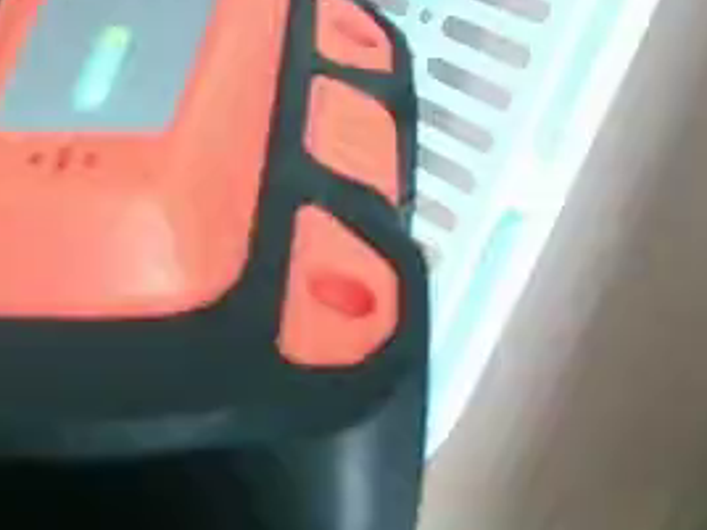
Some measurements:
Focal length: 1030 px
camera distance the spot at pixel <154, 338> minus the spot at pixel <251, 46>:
-1.3 inches
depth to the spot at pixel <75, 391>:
2.7 inches
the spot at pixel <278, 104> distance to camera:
3.9 inches
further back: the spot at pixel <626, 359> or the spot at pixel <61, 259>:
the spot at pixel <626, 359>
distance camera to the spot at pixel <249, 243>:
3.2 inches
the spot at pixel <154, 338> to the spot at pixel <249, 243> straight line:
0.5 inches
